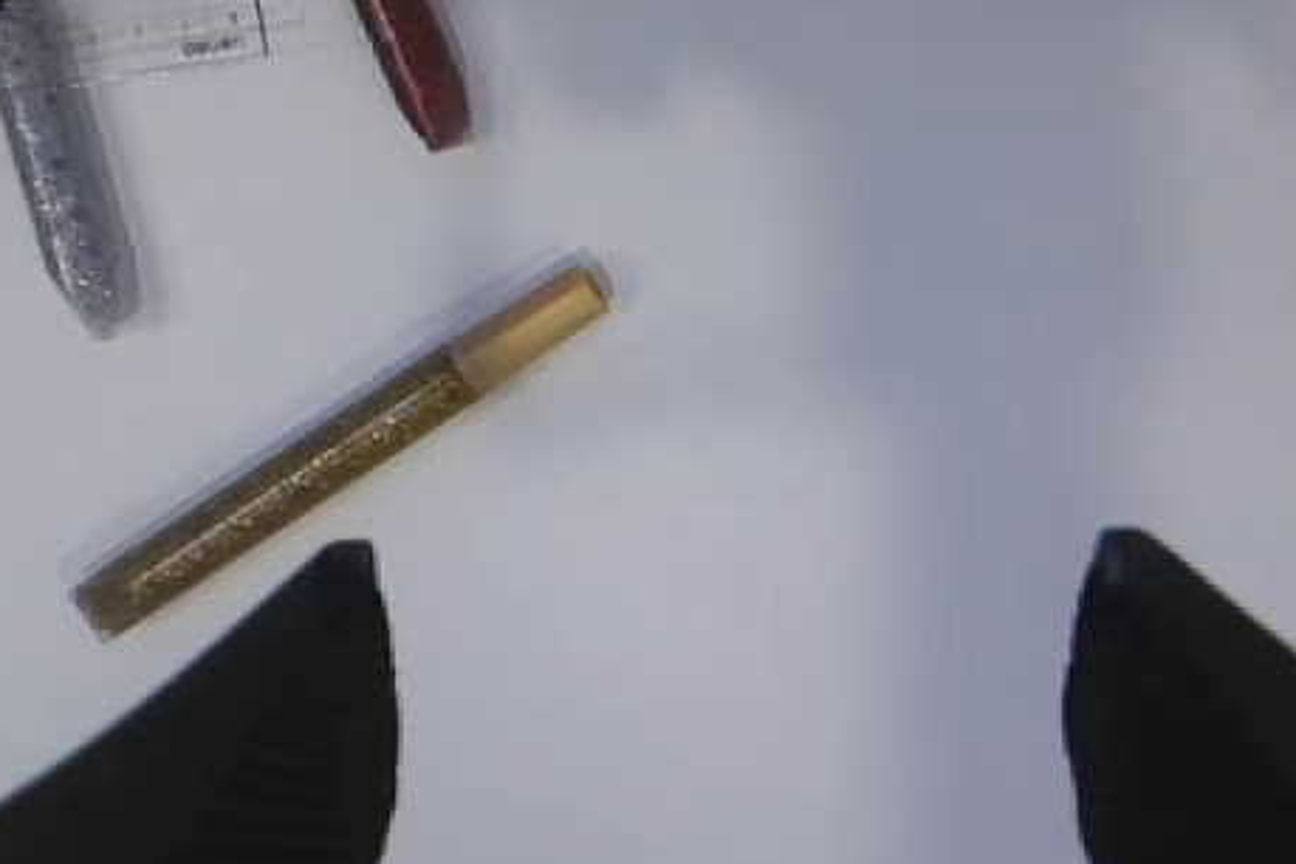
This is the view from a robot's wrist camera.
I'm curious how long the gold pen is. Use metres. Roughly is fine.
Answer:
I'd guess 0.13 meters.
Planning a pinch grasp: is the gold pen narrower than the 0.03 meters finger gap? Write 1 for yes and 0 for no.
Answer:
1
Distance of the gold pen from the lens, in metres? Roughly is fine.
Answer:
Estimated at 0.29 meters.
